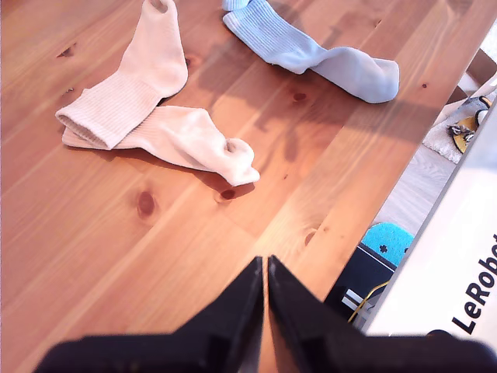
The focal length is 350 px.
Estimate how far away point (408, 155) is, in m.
0.412
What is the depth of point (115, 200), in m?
0.362
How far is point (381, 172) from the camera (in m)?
0.400
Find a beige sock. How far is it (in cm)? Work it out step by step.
Location: (182, 136)
Edges: (141, 123), (253, 158)
Span in the image = √((253 - 141)² + (158 - 123)²) = 117 px
Physical span ≈ 13.2 cm
Distance = focal length × physical span / span in the image = 350 × 13.2 / 117 = 39.5 cm
